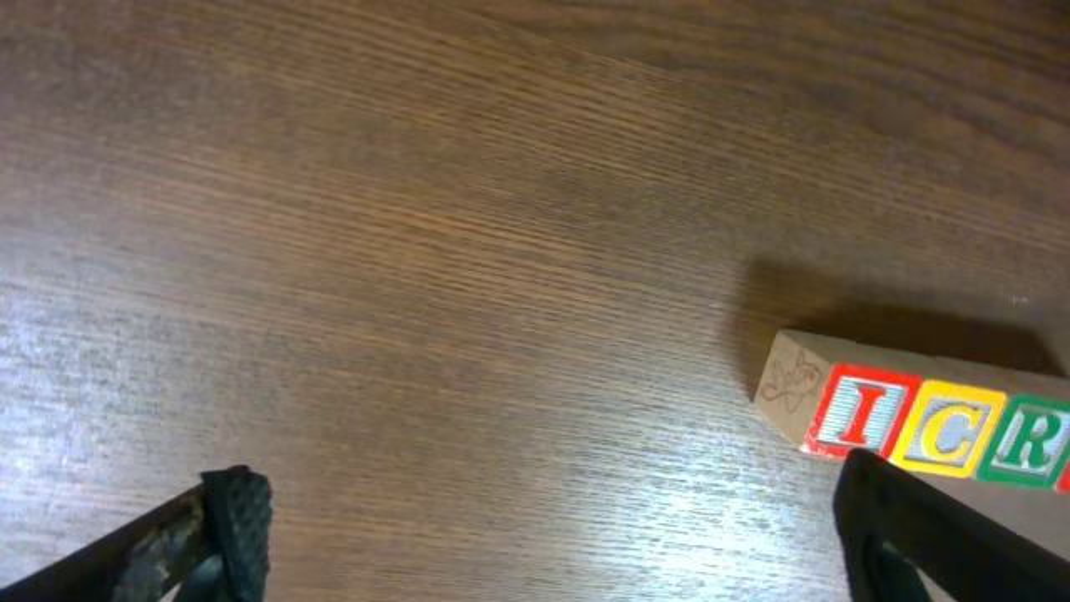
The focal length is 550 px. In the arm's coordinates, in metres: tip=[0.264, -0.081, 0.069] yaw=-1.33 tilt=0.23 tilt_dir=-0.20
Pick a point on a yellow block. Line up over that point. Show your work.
Yellow block: at (948, 402)
Where the gripper would land: (507, 345)
Error right in the image: about 0.131 m
Error up in the image: about -0.012 m
Image right, in the arm's axes = (cos(yaw), sin(yaw)) = (cos(-1.33), sin(-1.33)) = (0.238, -0.971)
Image up, in the arm's axes = (-sin(yaw), cos(yaw)) = (0.971, 0.238)
Move = error right * image right + error up * image up = 0.131 * (0.238, -0.971) + (-0.012) * (0.971, 0.238) = (0.020, -0.130) m
Goal = tip + move = (0.264, -0.081) + (0.020, -0.130) = (0.284, -0.211) m
Distance to move = sqrt(0.020^2 + (-0.130)^2) = 0.132 m
Lined up to begin with (within 0.02 m)? 0.132 >= 0.02, so no
